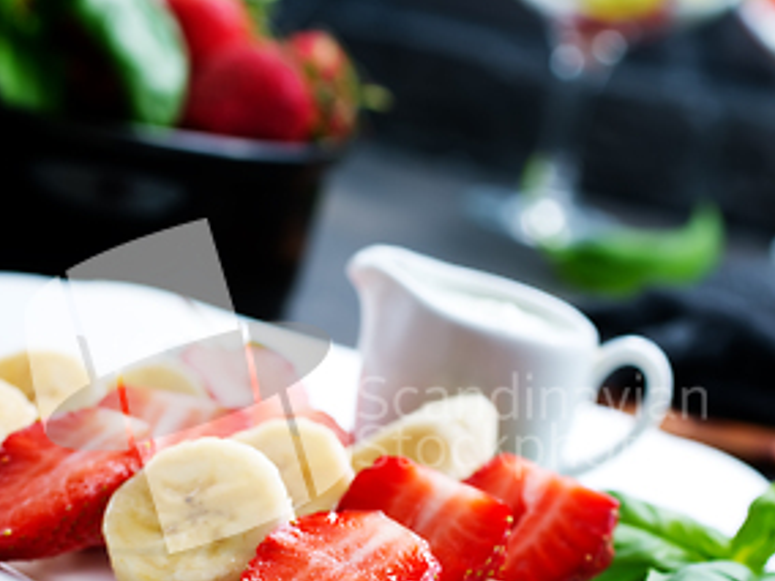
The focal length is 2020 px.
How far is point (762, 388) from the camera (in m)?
0.638
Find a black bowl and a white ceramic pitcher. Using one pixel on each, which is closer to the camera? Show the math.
Black bowl: pixel (58, 192), depth ≈ 57.1 cm
White ceramic pitcher: pixel (489, 355), depth ≈ 46.5 cm
Compare the depths: 46.5 < 57.1
Answer: white ceramic pitcher
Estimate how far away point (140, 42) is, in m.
0.571
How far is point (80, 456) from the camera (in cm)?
41.0
